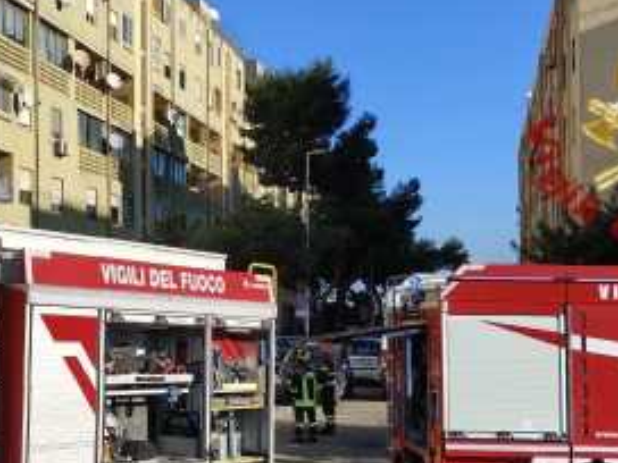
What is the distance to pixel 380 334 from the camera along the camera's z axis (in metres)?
12.9

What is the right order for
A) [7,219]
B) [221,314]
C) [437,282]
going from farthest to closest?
[7,219]
[437,282]
[221,314]

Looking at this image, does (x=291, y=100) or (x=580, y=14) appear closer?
(x=580, y=14)

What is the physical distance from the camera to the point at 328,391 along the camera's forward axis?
2275 cm

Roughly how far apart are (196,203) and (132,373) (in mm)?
48883

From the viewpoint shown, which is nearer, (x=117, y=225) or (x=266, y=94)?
(x=117, y=225)

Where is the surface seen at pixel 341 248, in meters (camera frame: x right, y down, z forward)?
(1.41, 0.76, 50.45)

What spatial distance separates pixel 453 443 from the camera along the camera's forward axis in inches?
435

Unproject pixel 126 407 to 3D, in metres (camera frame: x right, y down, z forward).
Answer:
(-1.44, 1.39, 8.78)

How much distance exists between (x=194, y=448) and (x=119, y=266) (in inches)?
70.1

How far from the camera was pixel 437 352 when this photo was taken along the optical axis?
1131 centimetres

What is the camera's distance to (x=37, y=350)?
7.59 meters

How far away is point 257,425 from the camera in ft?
33.5

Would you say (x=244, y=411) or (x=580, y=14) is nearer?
(x=244, y=411)

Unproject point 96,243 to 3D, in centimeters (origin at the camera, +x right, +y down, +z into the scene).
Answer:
(-160, 9, 839)

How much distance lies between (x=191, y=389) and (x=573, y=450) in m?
3.99

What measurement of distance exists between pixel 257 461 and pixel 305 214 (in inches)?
1528

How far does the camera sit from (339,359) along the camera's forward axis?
121 ft

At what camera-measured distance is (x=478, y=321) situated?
37.1 ft

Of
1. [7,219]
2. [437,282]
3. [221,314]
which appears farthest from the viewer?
[7,219]

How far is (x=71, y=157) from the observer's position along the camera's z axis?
39.1 meters

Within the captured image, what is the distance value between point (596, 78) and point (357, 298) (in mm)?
21365

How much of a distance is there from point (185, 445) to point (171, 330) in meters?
0.97
